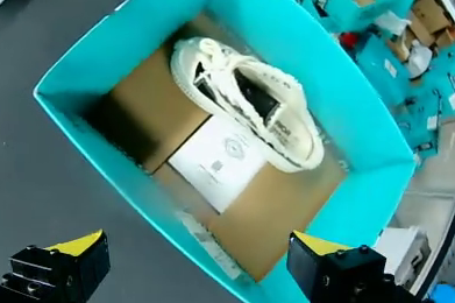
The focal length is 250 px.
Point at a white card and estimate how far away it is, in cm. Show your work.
Pixel: (221, 157)
Opposite edges: (193, 136), (244, 187)
Size in pixels = √((244 − 193)² + (187 − 136)²) = 72 px
Physical size ≈ 11.1 cm
Depth = focal length × physical size / size in pixels = 250 × 11.1 / 72 = 38.5 cm
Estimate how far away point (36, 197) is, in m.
0.329
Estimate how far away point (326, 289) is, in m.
0.073
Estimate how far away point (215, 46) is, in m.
0.296
